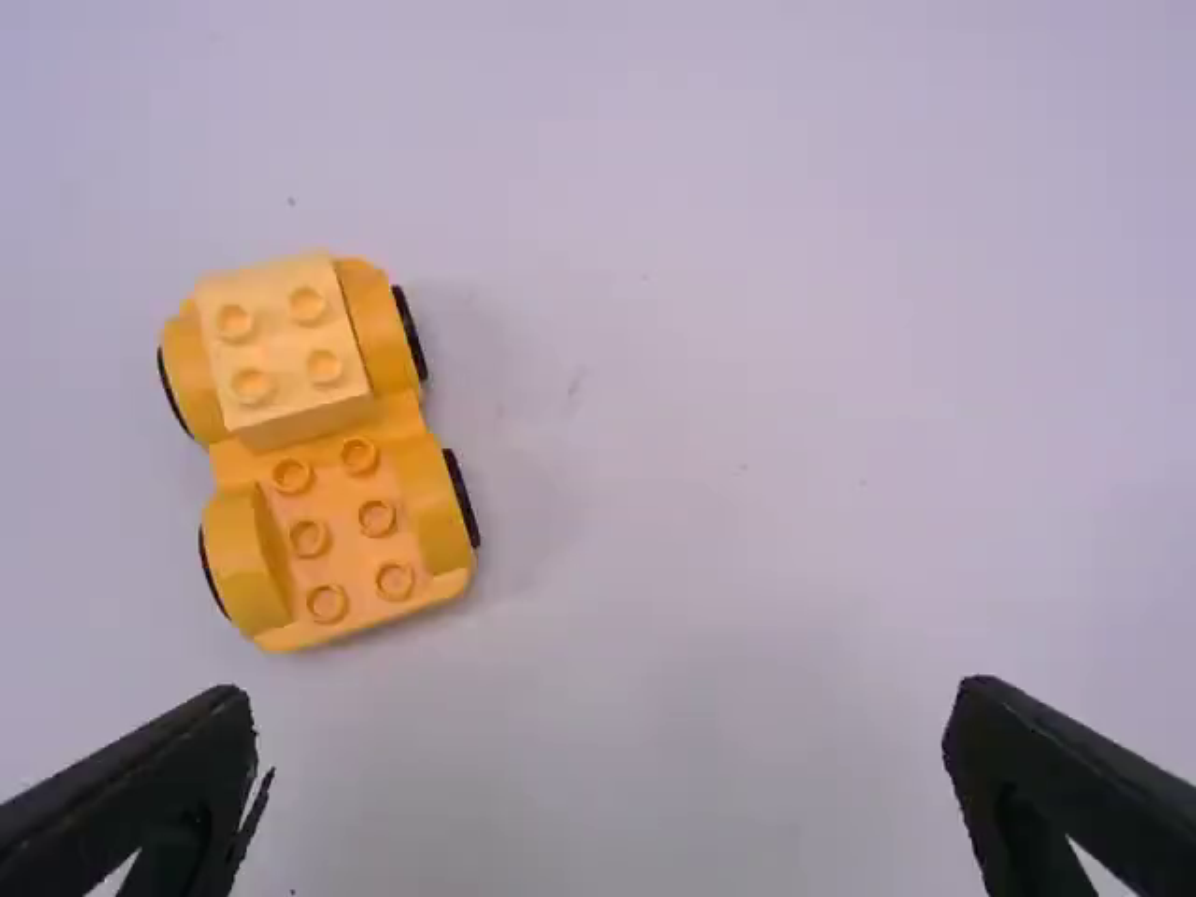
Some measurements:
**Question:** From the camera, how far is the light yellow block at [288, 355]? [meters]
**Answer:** It's roughly 0.166 m from the lens.

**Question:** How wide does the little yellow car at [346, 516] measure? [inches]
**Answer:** 2.0 in

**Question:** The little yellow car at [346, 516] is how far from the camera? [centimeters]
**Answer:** 17.4 cm from the camera.

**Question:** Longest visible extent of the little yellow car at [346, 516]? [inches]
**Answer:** My estimate is 3.5 in.

